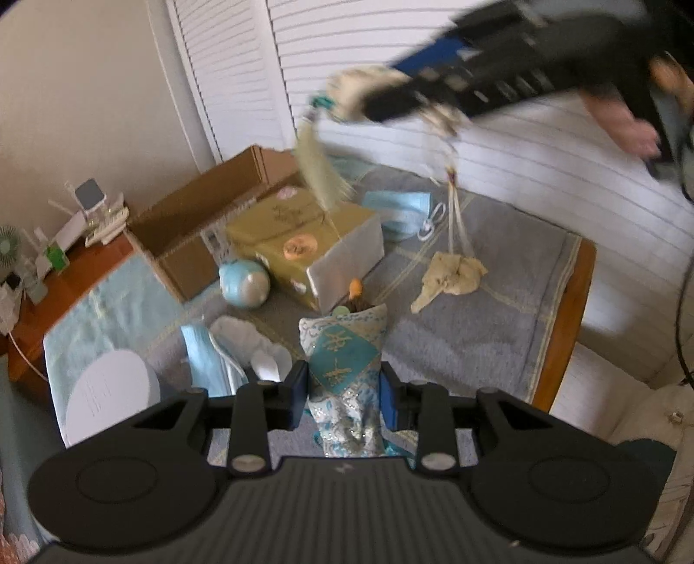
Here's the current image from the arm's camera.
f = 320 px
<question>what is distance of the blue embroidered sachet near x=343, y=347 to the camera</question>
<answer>14.0 cm</answer>
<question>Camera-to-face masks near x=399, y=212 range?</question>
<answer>33.0 cm</answer>
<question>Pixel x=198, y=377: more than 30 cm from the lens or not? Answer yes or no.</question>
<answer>no</answer>
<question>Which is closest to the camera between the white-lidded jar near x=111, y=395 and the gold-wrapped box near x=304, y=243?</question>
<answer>the white-lidded jar</answer>
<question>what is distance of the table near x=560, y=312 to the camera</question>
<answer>24.8 cm</answer>
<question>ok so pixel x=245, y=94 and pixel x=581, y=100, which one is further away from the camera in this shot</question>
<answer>pixel x=245, y=94</answer>
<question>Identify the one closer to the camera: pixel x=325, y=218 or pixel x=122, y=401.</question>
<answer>pixel x=122, y=401</answer>
